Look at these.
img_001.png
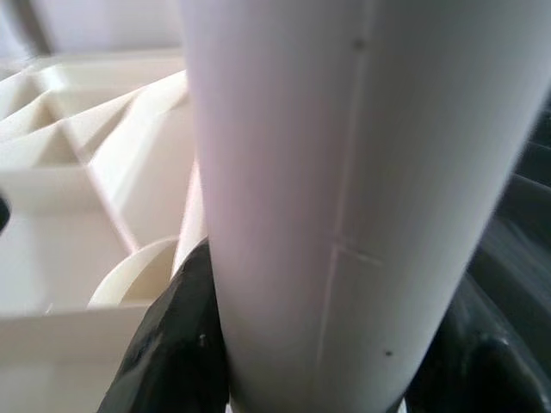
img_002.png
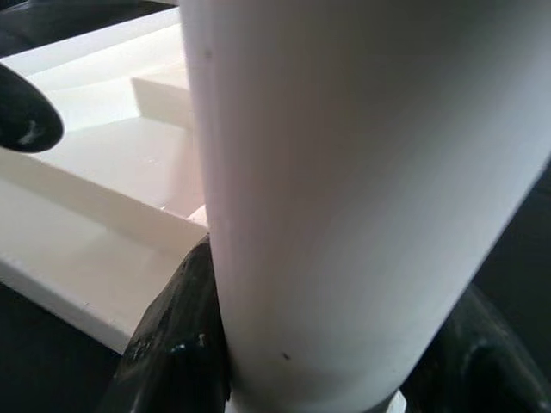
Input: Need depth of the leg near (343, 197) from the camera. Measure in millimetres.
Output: 48
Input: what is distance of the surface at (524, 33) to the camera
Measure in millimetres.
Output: 37
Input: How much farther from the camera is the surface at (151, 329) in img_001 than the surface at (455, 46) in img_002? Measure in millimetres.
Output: 22
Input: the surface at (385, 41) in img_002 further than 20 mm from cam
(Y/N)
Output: Y
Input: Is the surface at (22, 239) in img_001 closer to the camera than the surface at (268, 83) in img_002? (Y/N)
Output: N
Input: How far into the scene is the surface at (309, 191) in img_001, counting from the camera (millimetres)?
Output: 49
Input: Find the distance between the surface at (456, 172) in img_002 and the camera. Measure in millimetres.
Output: 46
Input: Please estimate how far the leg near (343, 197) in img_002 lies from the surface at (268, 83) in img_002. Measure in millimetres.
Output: 18
